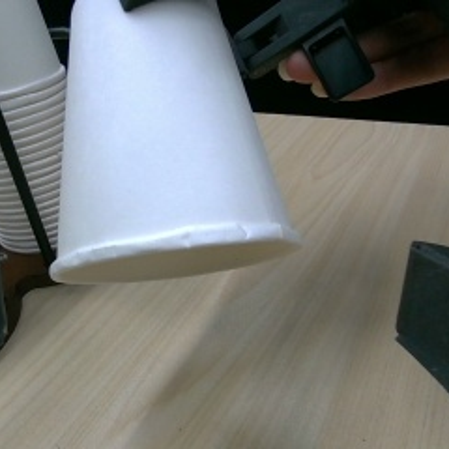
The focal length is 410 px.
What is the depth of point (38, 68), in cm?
21.3
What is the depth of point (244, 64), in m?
0.174
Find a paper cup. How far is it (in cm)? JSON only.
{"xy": [173, 206], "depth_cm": 10.2}
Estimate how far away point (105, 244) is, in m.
0.103
